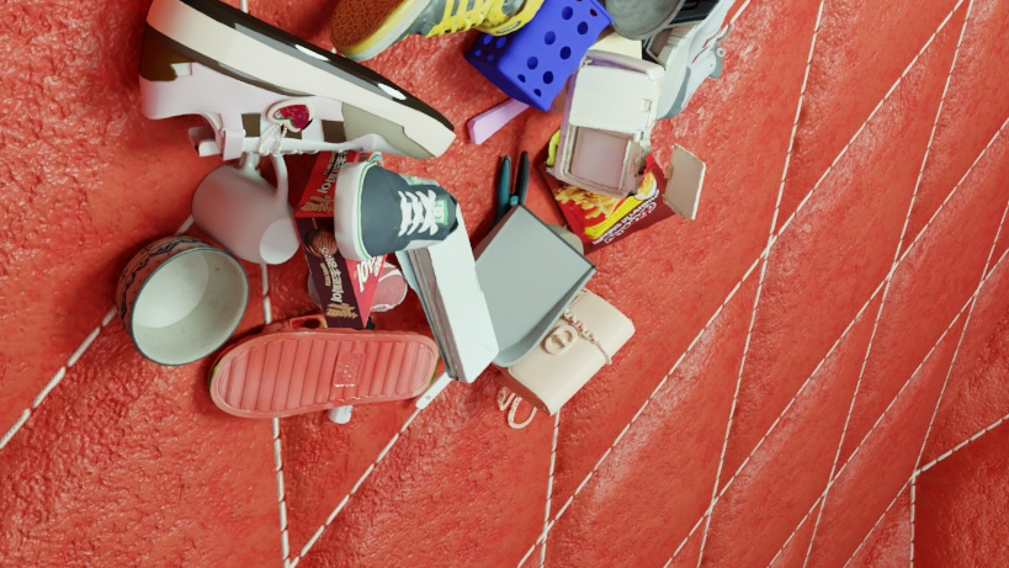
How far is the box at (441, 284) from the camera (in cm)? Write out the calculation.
Edges: (458, 206), (471, 382)
Real size parallel to the image plane ≈ 18.6 cm
Size in pixels = √((471 - 458)² + (382 - 206)²) = 176 px
Focal length ≈ 1130 px
Depth = focal length × real size / size in pixels = 1130 × 18.6 / 176 = 119.4 cm
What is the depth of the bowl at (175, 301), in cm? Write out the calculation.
Edges: (116, 299), (247, 299)
Real size parallel to the image plane ≈ 11.5 cm
Size in pixels = 247 - 116 = 131 px
Depth = focal length × real size / size in pixels = 1130 × 11.5 / 131 = 99.2 cm
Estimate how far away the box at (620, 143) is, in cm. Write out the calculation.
Edges: (559, 128), (705, 168)
Real size parallel to the image plane ≈ 15.4 cm
Size in pixels = √((705 - 559)² + (168 - 128)²) = 151 px
Depth = focal length × real size / size in pixels = 1130 × 15.4 / 151 = 115.2 cm
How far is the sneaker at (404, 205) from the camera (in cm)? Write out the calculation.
Edges: (333, 211), (458, 211)
Real size parallel to the image plane ≈ 11.1 cm
Size in pixels = 458 - 333 = 125 px
Depth = focal length × real size / size in pixels = 1130 × 11.1 / 125 = 100.3 cm
